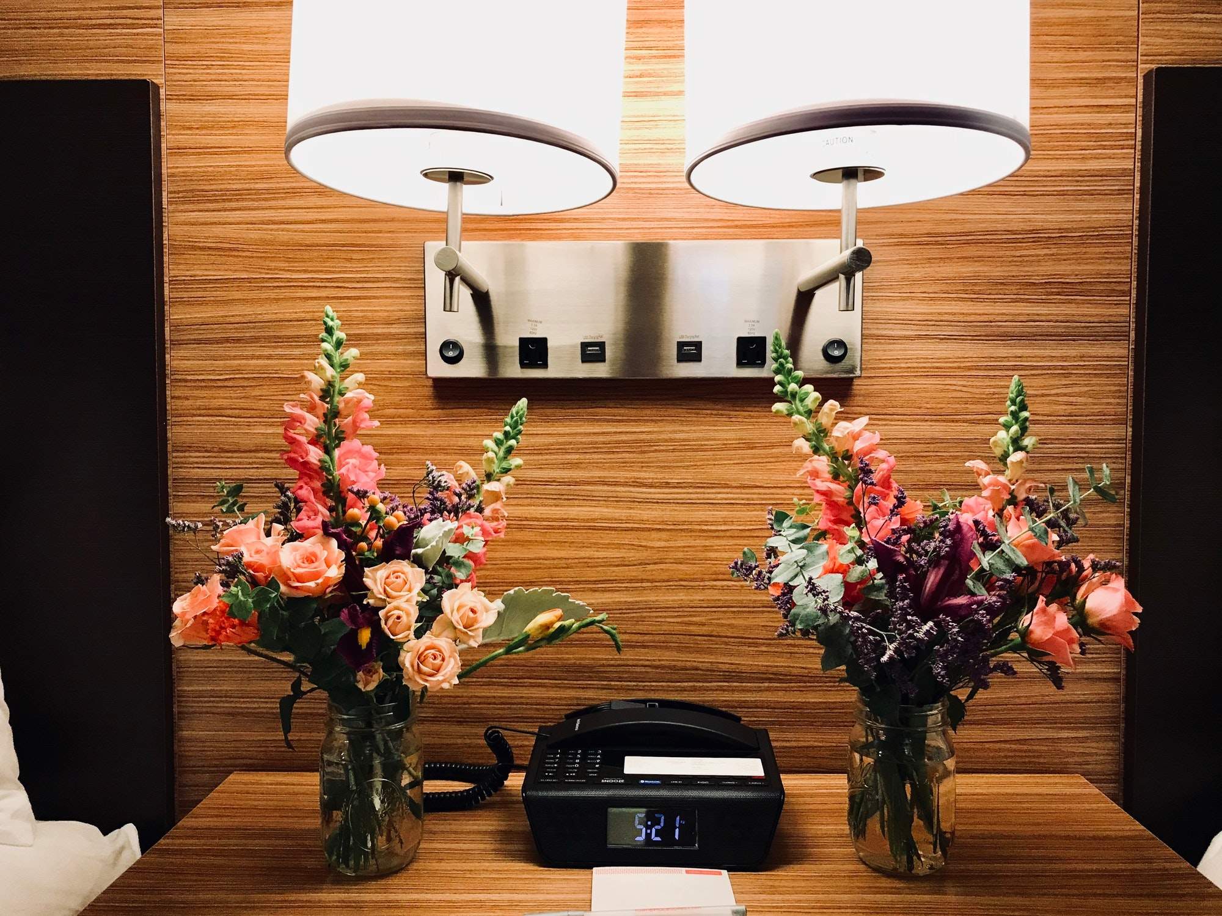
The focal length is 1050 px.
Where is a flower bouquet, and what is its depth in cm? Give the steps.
Position in the image: (369, 601)
Endpoints: (330, 313), (388, 870)
Span in pixels = √((388 - 330)² + (870 - 313)²) = 560 px
Physical span ≈ 43.3 cm
Distance = focal length × physical span / span in pixels = 1050 × 43.3 / 560 = 81.2 cm
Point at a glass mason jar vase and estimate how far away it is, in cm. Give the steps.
Position in the image: (902, 789)
Endpoints: (900, 706), (903, 875)
Span in pixels = √((903 - 900)² + (875 - 706)²) = 169 px
Physical span ≈ 13.5 cm
Distance = focal length × physical span / span in pixels = 1050 × 13.5 / 169 = 83.9 cm
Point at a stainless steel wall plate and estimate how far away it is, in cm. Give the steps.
Position in the image: (640, 309)
Endpoints: (424, 313), (860, 309)
Span in pixels = √((860 - 424)² + (313 - 309)²) = 436 px
Physical span ≈ 42.7 cm
Distance = focal length × physical span / span in pixels = 1050 × 42.7 / 436 = 102.8 cm
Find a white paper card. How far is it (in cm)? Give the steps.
Position in the image: (691, 766)
Endpoints: (623, 766), (762, 766)
Span in pixels = 762 - 623 = 139 px
Physical span ≈ 11.8 cm
Distance = focal length × physical span / span in pixels = 1050 × 11.8 / 139 = 89.1 cm
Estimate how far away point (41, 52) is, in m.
1.055
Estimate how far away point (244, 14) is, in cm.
104.5
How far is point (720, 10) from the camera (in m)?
0.787
